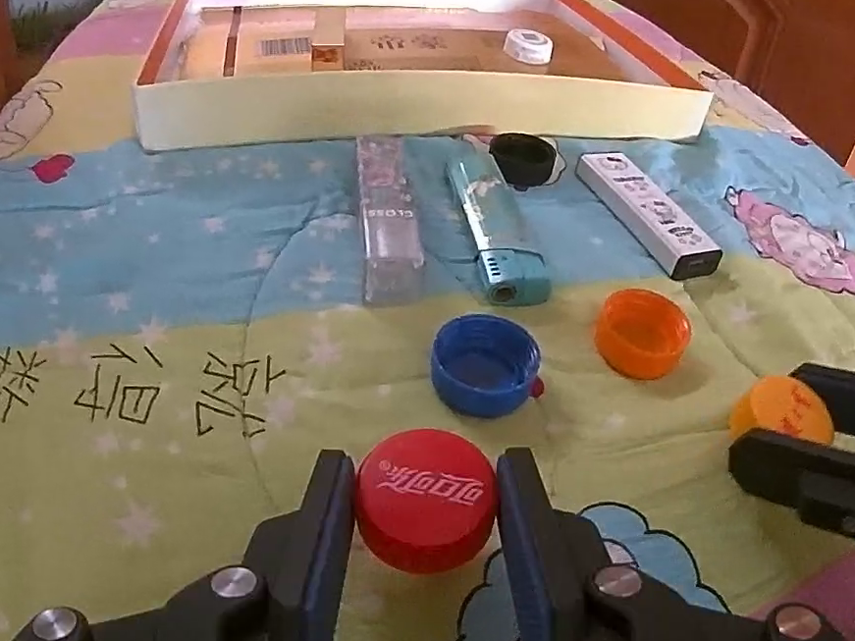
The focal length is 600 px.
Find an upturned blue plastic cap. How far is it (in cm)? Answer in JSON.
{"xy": [486, 364], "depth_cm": 17.3}
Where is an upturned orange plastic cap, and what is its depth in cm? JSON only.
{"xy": [643, 333], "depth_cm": 18.8}
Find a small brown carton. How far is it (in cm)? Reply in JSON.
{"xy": [327, 55], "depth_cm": 30.9}
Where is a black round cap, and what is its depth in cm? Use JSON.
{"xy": [525, 158], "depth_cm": 26.9}
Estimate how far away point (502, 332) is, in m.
0.175
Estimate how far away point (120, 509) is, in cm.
12.8
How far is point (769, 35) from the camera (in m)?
0.647
